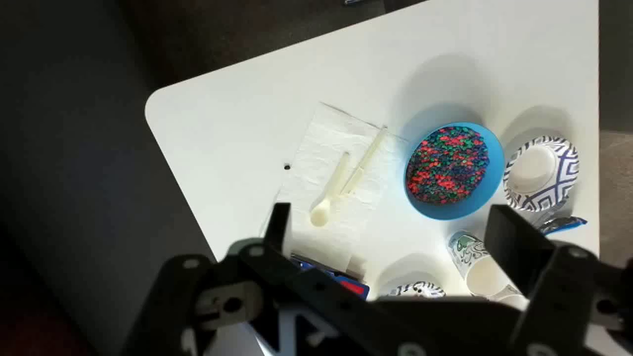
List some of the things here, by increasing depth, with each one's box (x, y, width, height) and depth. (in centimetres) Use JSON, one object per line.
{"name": "white paper towel", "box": [277, 104, 131, 167], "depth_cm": 61.9}
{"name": "blue bowl", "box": [403, 122, 101, 98], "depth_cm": 63.1}
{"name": "patterned paper cup", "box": [447, 231, 62, 66], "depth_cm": 63.3}
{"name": "white plastic spoon", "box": [310, 152, 40, 75], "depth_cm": 67.1}
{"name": "patterned paper bowl", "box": [502, 135, 77, 77], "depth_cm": 69.8}
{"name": "blue plastic packet", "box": [538, 216, 50, 19], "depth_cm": 71.9}

